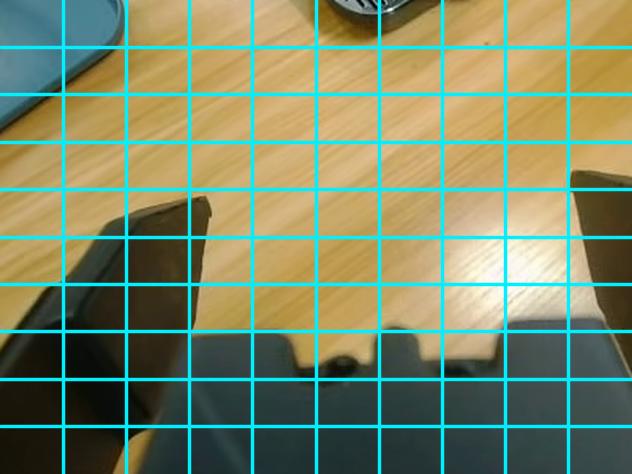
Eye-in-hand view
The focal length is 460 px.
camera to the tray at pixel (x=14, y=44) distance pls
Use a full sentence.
The z-distance from the camera to the tray at pixel (x=14, y=44) is 318 mm.
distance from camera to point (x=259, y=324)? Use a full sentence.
The z-distance from the camera to point (x=259, y=324) is 272 mm.
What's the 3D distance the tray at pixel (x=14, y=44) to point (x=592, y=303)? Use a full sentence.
The tray at pixel (x=14, y=44) and point (x=592, y=303) sit about 394 mm from each other.
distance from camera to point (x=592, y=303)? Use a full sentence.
Point (x=592, y=303) is at a depth of 266 mm.
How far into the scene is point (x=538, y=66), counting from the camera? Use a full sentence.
Along the camera's viewing axis, point (x=538, y=66) is 306 mm out.
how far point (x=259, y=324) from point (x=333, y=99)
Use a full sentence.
Point (x=259, y=324) and point (x=333, y=99) are 149 mm apart.
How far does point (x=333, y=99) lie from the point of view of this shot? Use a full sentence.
The image puts point (x=333, y=99) at a depth of 305 mm.
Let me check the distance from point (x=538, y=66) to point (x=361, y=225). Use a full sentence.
Point (x=361, y=225) lies at a distance from point (x=538, y=66) of about 171 mm.
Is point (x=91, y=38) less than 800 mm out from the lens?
Yes.
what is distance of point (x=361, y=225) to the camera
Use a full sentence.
Along the camera's viewing axis, point (x=361, y=225) is 284 mm out.
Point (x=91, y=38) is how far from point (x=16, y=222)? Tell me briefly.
Straight-line distance, point (x=16, y=222) to point (x=91, y=38): 123 mm.
